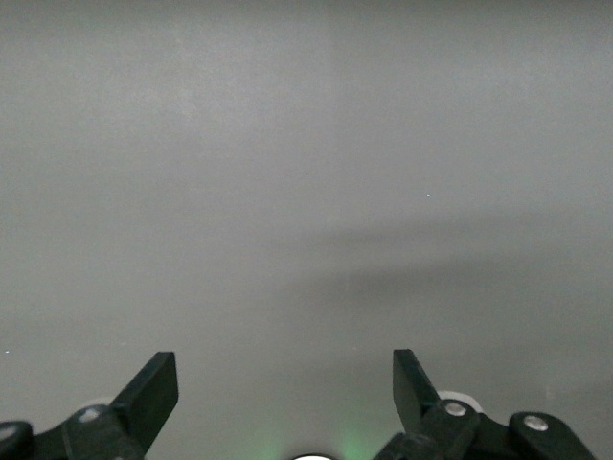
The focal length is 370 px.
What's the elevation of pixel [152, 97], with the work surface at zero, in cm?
approx. 0.0 cm
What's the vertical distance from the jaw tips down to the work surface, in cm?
approx. 41.3 cm
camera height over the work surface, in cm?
approx. 56.1 cm
